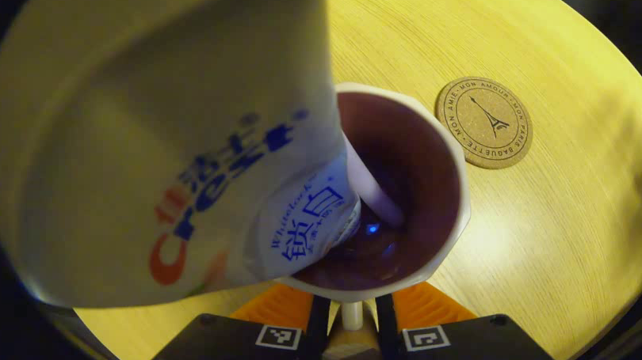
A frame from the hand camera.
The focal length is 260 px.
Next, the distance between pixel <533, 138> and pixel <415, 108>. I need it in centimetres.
16.7
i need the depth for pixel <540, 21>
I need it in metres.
0.183
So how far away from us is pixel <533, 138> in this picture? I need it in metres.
0.157
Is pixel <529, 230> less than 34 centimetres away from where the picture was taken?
Yes.
